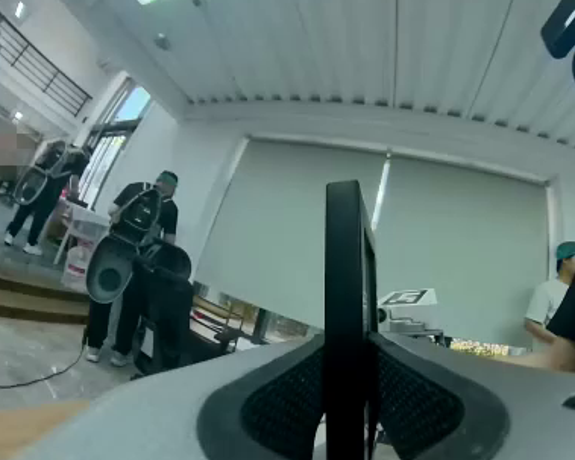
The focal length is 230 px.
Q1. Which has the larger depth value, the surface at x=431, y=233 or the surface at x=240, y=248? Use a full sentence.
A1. Of the surface at x=431, y=233 and the surface at x=240, y=248, the one sitting further away is the surface at x=240, y=248.

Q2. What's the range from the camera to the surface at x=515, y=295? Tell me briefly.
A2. The surface at x=515, y=295 sits 1.38 m from the camera.

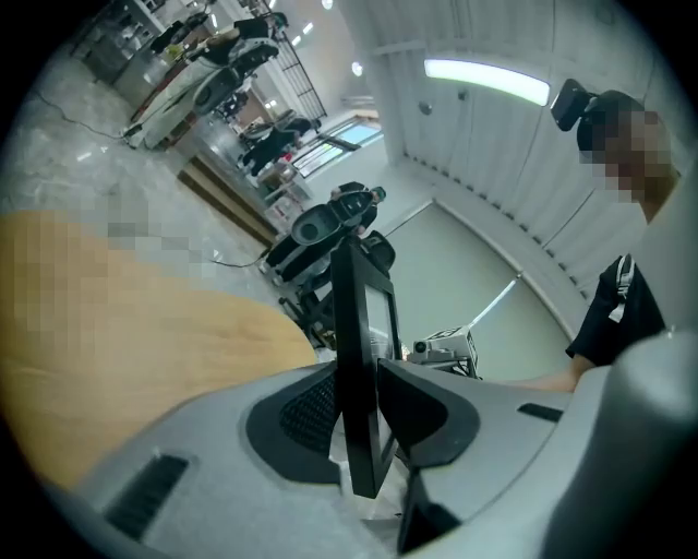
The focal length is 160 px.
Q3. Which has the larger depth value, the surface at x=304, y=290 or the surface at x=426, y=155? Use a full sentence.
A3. Of the surface at x=304, y=290 and the surface at x=426, y=155, the one sitting further away is the surface at x=426, y=155.

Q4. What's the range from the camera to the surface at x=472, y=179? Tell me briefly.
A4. The surface at x=472, y=179 sits 1.81 m from the camera.

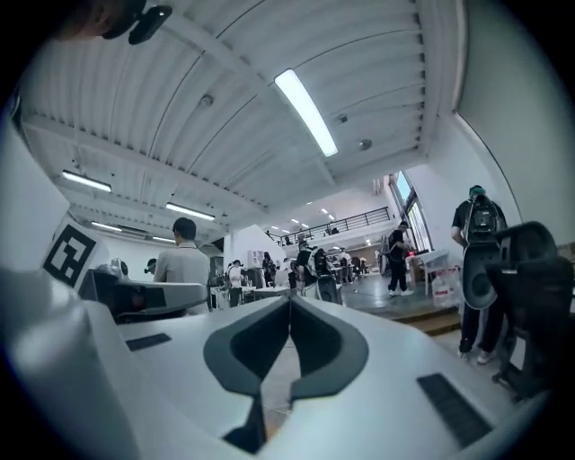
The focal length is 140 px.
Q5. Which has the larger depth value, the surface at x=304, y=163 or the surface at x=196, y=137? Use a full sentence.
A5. Of the surface at x=304, y=163 and the surface at x=196, y=137, the one sitting further away is the surface at x=304, y=163.

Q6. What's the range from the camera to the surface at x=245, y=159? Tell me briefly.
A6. The surface at x=245, y=159 sits 1.94 m from the camera.

